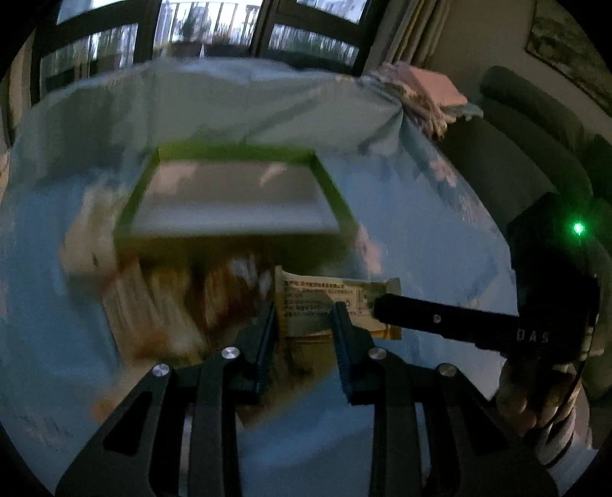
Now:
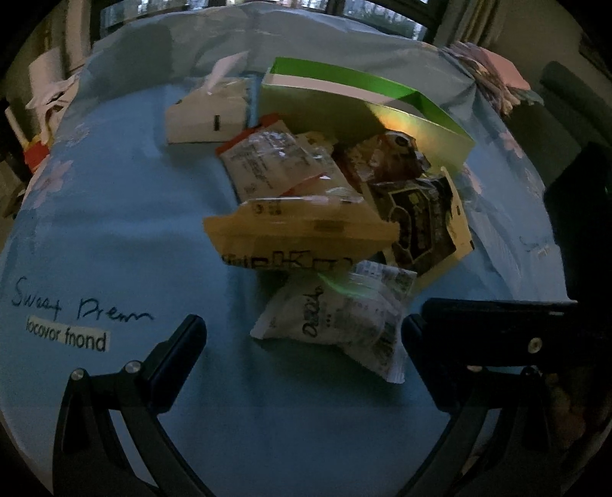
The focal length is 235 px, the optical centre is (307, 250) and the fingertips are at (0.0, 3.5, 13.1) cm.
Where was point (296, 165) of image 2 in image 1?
[143, 319]
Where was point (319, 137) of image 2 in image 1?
[172, 274]
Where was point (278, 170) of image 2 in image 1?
[132, 326]
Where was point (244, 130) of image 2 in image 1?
[115, 268]
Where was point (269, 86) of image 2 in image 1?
[118, 237]
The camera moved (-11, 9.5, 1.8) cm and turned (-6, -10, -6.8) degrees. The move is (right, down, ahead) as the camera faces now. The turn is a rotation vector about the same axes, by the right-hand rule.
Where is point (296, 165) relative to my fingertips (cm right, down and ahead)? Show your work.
Same point in image 1: (143, 319)
Lens distortion: too large to triangulate
Depth by eye ≈ 17.5 cm
Right of the camera ≈ -0.8 cm
Down from the camera ≈ -6.7 cm
Offset = (right, down, depth) − fingertips = (-0.8, -6.7, 17.5) − (0.0, 3.5, 13.1) = (-0.8, -10.2, 4.4) cm
Between the fingers? no
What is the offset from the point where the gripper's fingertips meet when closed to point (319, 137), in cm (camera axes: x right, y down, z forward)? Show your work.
Same point in image 1: (172, 274)
Lens distortion: too large to triangulate
Depth by eye ≈ 20.7 cm
Right of the camera ≈ 1.2 cm
Down from the camera ≈ -10.9 cm
Offset = (right, down, depth) − fingertips = (1.2, -10.9, 20.7) − (0.0, 3.5, 13.1) = (1.2, -14.4, 7.6) cm
Between the fingers? no
